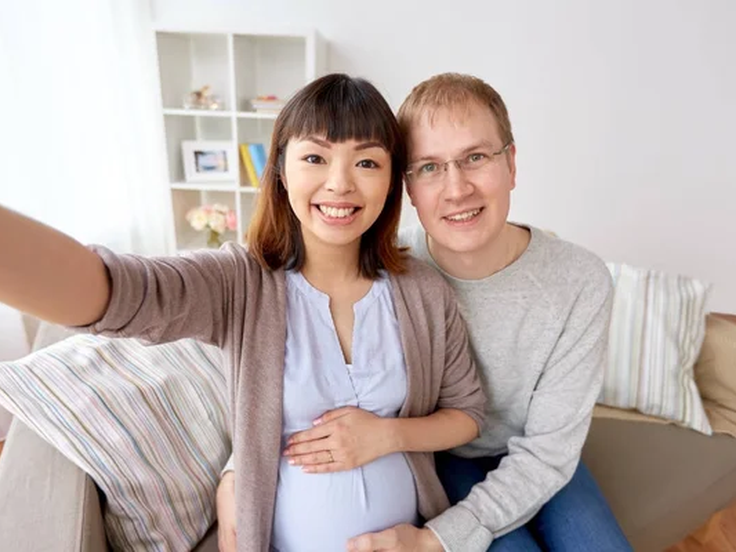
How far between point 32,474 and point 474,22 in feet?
9.27

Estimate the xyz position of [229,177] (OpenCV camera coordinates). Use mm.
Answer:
(-744, -532, 2675)

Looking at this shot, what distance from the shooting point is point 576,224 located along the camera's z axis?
313 cm

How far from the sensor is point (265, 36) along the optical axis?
2449 mm

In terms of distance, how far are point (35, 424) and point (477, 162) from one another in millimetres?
941

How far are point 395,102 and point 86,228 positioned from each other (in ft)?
5.82

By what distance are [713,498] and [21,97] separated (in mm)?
2655

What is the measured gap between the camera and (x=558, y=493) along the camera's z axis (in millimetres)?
1085

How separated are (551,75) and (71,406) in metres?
2.86

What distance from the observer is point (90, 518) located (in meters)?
0.84

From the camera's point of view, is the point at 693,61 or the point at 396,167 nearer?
the point at 396,167

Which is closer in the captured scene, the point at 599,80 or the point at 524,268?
the point at 524,268

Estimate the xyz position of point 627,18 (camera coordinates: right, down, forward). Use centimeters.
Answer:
(143, -142, 273)

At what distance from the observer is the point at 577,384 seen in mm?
1011

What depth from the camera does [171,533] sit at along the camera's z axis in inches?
39.3

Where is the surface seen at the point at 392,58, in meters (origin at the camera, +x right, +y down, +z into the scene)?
(0.14, -1.23, 2.80)

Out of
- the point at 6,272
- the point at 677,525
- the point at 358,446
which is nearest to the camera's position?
the point at 6,272

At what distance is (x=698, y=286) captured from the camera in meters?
1.62

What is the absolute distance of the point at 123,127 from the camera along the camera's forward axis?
7.92 feet

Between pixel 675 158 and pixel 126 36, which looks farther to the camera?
pixel 675 158

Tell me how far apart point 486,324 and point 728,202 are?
2.83 meters

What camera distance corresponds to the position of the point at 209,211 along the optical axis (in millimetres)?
2589

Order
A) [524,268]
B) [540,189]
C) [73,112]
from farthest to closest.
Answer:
[540,189]
[73,112]
[524,268]
